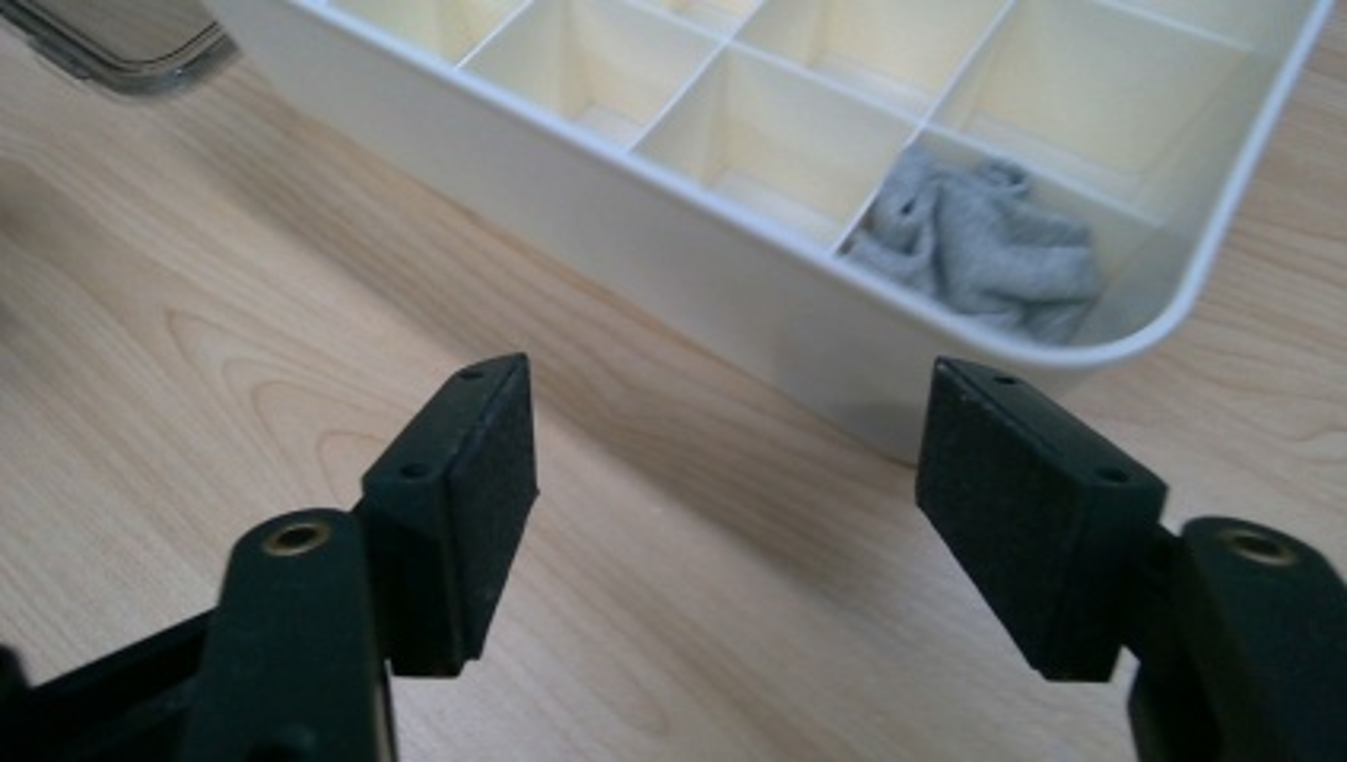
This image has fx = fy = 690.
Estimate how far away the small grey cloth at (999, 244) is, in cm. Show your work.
Actual size ≈ 5.7 cm
Opposite edges: (881, 189), (1100, 291)
Apparent size = √((1100 − 881)² + (291 − 189)²) = 242 px
Depth = focal length × actual size / apparent size = 690 × 5.7 / 242 = 16.3 cm
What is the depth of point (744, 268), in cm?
13.8
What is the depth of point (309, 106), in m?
0.231
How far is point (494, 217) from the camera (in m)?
0.210
